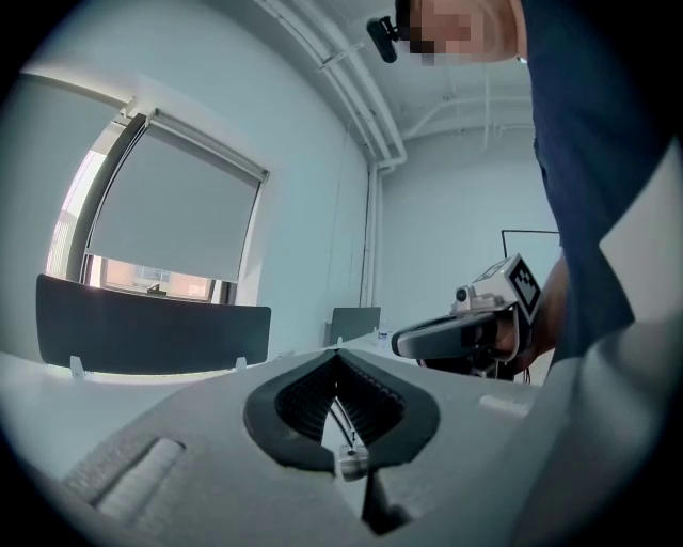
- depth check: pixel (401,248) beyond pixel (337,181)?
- yes
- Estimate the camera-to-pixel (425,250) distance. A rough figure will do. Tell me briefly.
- The depth is 1.6 metres.
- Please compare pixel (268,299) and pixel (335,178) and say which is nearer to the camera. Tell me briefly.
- The nearer one is pixel (268,299).
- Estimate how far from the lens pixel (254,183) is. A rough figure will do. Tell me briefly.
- About 0.8 metres from the camera.
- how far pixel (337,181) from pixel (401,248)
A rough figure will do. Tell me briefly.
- Approximately 1.0 metres.
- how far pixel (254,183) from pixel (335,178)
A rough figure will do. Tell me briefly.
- It's about 0.7 metres.
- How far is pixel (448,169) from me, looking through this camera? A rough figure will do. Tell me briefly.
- The depth is 1.6 metres.
